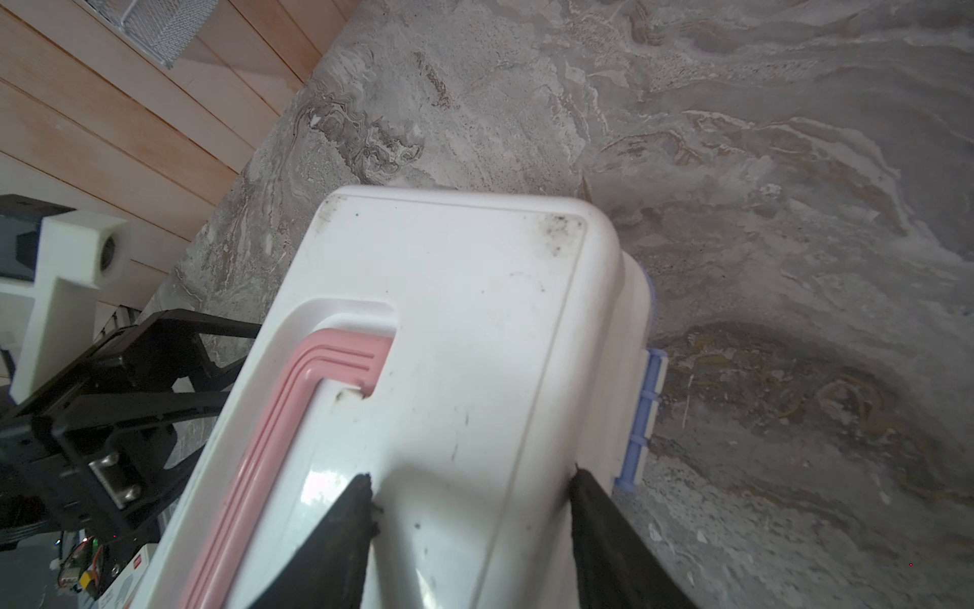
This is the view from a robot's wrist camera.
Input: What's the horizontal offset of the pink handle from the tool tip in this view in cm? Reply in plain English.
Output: With respect to the gripper tips, the lateral displacement of the pink handle is 4.3cm left.
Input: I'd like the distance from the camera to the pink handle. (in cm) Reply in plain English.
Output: In this image, the depth of the pink handle is roughly 12.5cm.
